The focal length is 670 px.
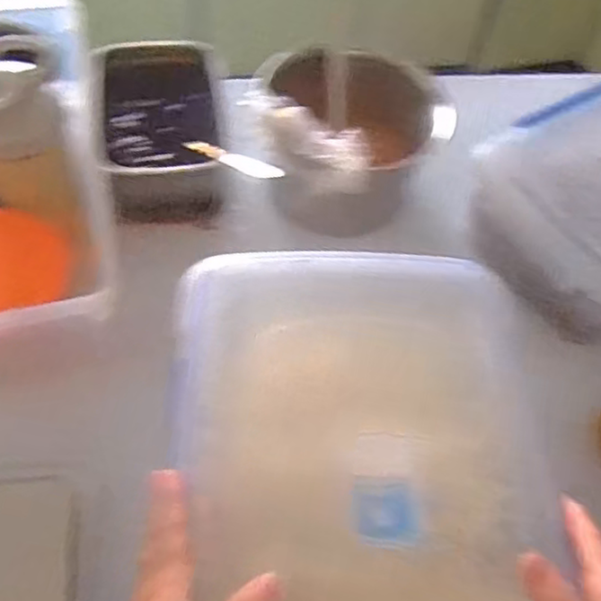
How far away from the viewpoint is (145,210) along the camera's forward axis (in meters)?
0.67

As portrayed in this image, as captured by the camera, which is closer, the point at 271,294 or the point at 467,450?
the point at 467,450

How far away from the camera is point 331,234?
2.346ft

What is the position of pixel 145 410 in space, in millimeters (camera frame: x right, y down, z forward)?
(-115, 80, 495)

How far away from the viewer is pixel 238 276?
0.49 meters

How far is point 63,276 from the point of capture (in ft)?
1.80

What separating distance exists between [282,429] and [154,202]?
1.054 feet

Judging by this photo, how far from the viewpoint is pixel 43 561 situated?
48.4 centimetres

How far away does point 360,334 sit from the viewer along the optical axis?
0.49 metres

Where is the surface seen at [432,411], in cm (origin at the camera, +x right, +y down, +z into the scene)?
(8.8, 7.4, 45.9)

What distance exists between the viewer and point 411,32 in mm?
1869

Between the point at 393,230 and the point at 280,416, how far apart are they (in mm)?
328

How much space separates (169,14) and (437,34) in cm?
76.3

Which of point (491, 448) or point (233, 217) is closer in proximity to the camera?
point (491, 448)

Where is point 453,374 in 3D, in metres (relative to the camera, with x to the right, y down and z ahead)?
(0.105, 0.050, 0.472)

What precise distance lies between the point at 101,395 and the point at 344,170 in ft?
0.88

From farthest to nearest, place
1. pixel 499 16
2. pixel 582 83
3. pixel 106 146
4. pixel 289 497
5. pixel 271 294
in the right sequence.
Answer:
pixel 499 16 > pixel 582 83 > pixel 106 146 > pixel 271 294 > pixel 289 497

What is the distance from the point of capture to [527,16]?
6.245ft

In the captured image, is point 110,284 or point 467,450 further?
point 110,284

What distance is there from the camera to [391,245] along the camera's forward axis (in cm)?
72.2

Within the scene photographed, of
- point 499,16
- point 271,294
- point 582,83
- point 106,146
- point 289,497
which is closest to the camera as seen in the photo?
point 289,497

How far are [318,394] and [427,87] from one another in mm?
356
